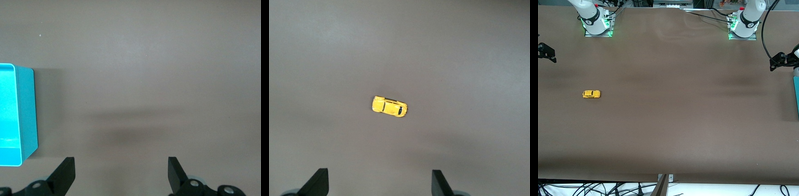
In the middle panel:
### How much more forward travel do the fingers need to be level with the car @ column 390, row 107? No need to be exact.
approx. 36 centimeters

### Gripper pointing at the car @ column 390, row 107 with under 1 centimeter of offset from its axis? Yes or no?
no

